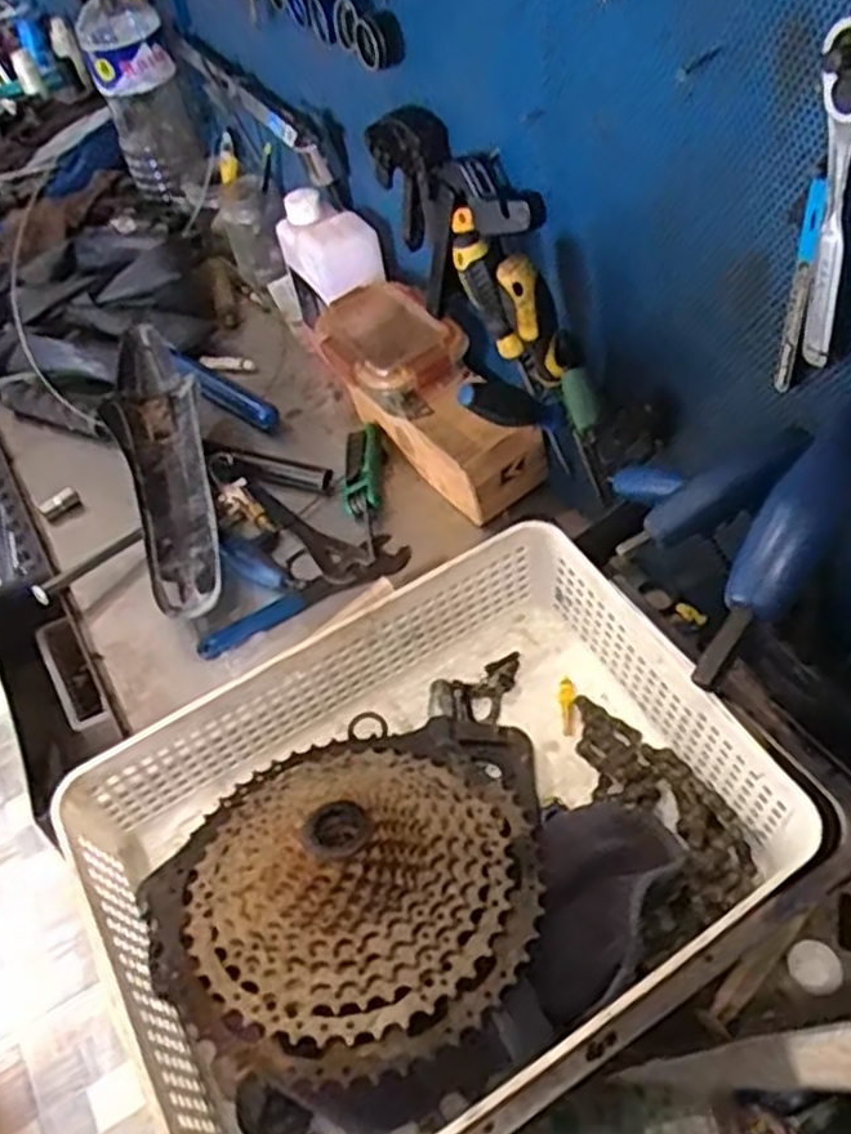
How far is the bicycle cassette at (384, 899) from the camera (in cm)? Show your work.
Edges: (183, 911), (539, 911)
Actual size ≈ 18.3 cm
Size in the image = 539 - 183 = 356 px
Focal length ≈ 910 px
Distance from the camera = focal length * actual size / size in the image = 910 * 18.3 / 356 = 46.8 cm
